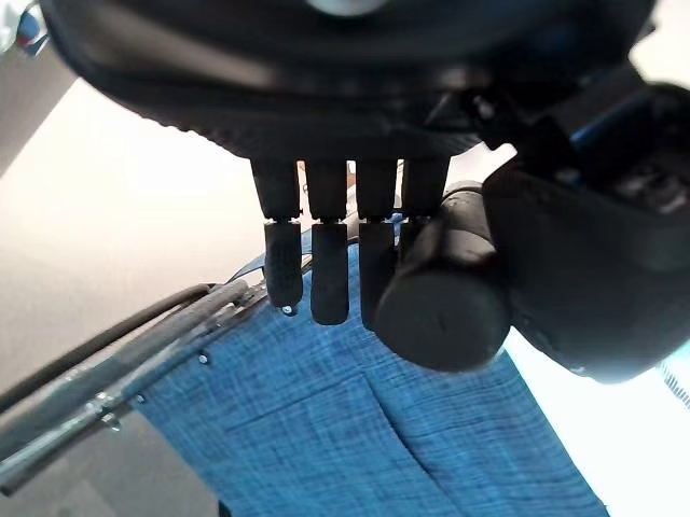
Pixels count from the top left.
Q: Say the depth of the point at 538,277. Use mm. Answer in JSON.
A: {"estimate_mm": 63}
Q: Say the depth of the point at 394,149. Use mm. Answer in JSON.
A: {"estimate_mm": 79}
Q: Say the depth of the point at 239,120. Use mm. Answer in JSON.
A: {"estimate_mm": 65}
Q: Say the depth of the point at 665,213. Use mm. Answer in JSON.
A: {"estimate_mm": 47}
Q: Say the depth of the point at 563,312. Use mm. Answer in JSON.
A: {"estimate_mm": 62}
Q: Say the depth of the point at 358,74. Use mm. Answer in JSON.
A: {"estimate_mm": 56}
